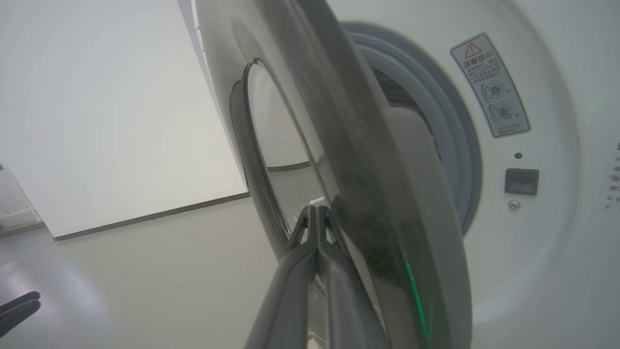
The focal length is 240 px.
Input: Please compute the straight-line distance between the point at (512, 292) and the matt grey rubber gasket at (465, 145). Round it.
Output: About 16 cm
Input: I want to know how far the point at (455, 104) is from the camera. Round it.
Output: About 21 cm
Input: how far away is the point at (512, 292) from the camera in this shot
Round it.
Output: About 23 cm
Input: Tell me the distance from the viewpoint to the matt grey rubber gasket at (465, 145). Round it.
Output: About 21 cm
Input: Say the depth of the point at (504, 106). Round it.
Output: About 18 cm
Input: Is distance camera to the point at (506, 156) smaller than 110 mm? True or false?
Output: False
